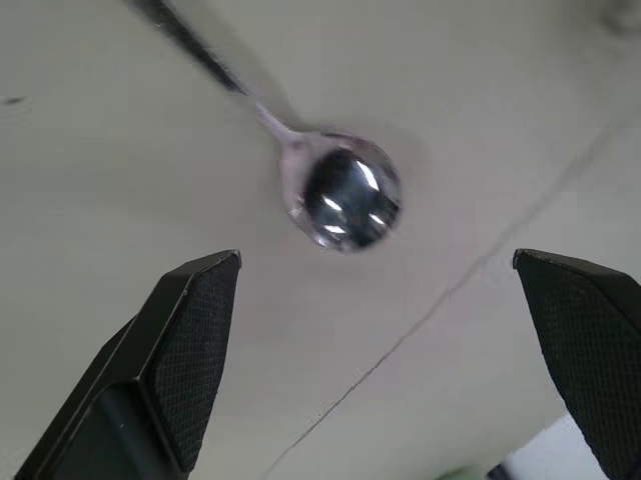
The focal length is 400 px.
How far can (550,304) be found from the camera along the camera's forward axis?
3.47 inches

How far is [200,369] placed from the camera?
74 mm

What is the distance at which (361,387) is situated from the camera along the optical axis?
29.3cm

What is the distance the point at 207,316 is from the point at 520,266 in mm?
78

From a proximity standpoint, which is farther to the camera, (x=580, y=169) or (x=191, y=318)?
(x=580, y=169)

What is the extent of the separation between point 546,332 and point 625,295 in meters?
0.023

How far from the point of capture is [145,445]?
0.061 m

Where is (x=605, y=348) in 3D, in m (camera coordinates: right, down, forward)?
(0.051, 0.019, 0.069)

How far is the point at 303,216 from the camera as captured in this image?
0.500 feet

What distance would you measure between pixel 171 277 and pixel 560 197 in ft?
0.818

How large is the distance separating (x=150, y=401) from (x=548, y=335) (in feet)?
0.271

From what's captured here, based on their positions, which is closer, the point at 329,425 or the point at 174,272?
the point at 174,272

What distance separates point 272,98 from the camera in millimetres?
132

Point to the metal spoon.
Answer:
(341, 201)

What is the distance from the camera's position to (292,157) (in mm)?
145

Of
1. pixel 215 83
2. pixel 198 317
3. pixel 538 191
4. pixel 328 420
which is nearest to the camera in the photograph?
pixel 198 317

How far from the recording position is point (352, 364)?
0.266 m

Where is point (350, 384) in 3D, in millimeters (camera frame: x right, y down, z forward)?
(25, 104, 283)
